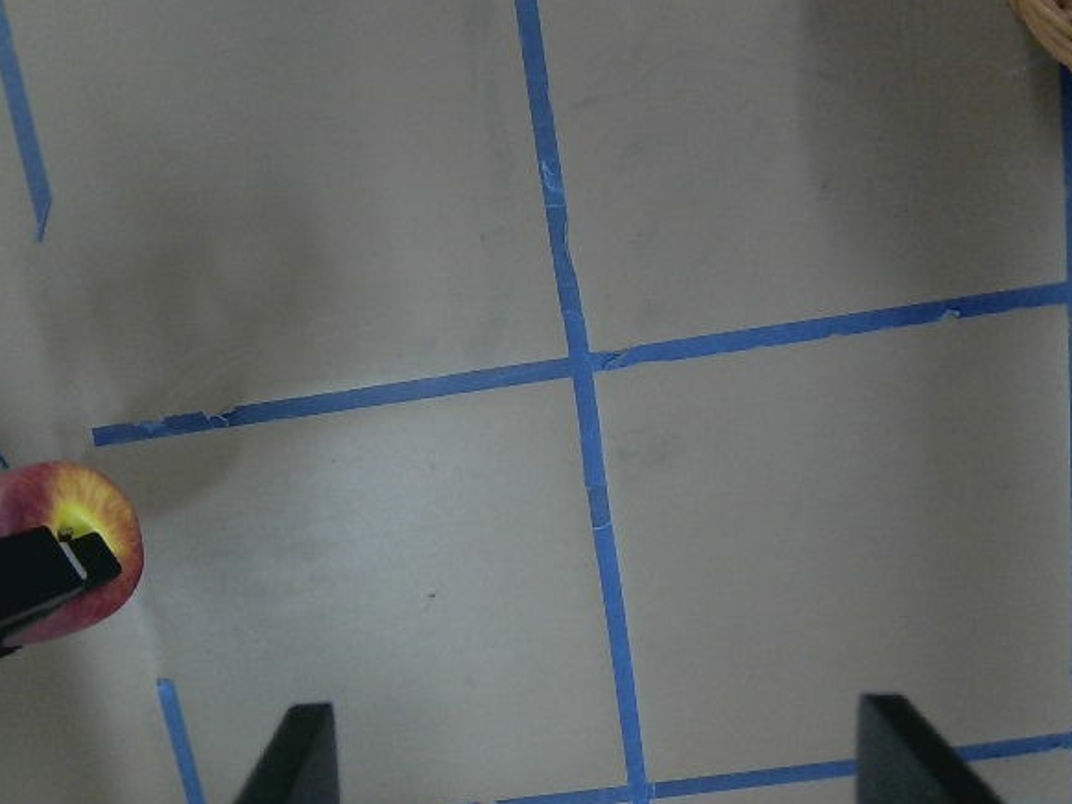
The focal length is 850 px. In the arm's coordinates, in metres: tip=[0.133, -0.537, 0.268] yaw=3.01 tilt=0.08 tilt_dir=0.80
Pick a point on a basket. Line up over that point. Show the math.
Basket: at (1063, 4)
Spot straight below the gripper: (578, 443)
Error right in the picture: about 0.180 m
Error up in the picture: about 0.178 m
Picture right, in the arm's axes = (cos(yaw), sin(yaw)) = (cos(3.01), sin(3.01)) = (-0.991, 0.131)
Picture up, in the arm's axes = (-sin(yaw), cos(yaw)) = (-0.131, -0.991)
Move = error right * picture right + error up * picture up = 0.180 * (-0.991, 0.131) + 0.178 * (-0.131, -0.991) = (-0.202, -0.153) m
New position = tip + move = (0.133, -0.537) + (-0.202, -0.153) = (-0.069, -0.690) m
Length of the move = sqrt((-0.202)^2 + (-0.153)^2) = 0.253 m
Lined up before moving (within 0.02 m)? 0.253 >= 0.02, so no
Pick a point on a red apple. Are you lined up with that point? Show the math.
Red apple: at (63, 496)
Spot straight below the gripper: (578, 443)
Error right in the picture: about -0.223 m
Error up in the picture: about -0.007 m
Picture right, in the arm's axes = (cos(yaw), sin(yaw)) = (cos(3.01), sin(3.01)) = (-0.991, 0.131)
Picture up, in the arm's axes = (-sin(yaw), cos(yaw)) = (-0.131, -0.991)
Move = error right * picture right + error up * picture up = -0.223 * (-0.991, 0.131) + (-0.007) * (-0.131, -0.991) = (0.222, -0.022) m
New position = tip + move = (0.133, -0.537) + (0.222, -0.022) = (0.355, -0.559) m
Length of the move = sqrt(0.222^2 + (-0.022)^2) = 0.223 m
Lined up (within 0.02 m)? 0.223 >= 0.02, so no
